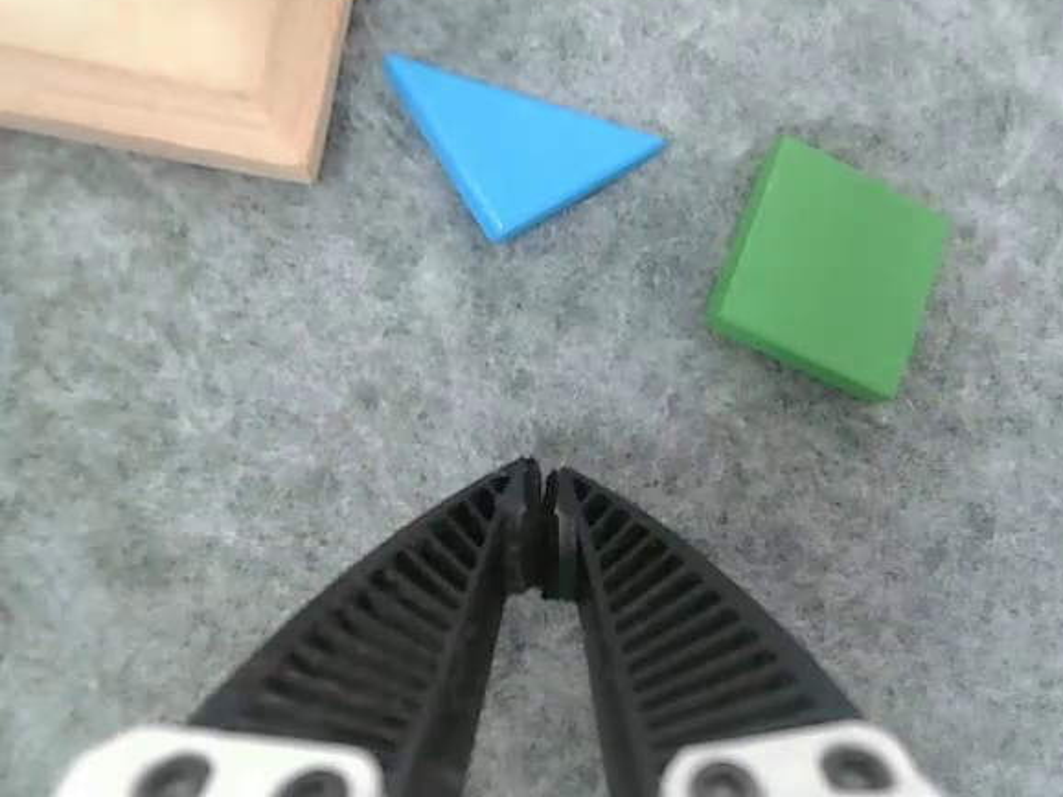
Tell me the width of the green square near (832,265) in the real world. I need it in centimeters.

3.6 cm

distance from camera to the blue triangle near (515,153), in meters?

0.136 m

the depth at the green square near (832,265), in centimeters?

14.3 cm

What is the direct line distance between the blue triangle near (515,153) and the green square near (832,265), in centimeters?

5.7 cm

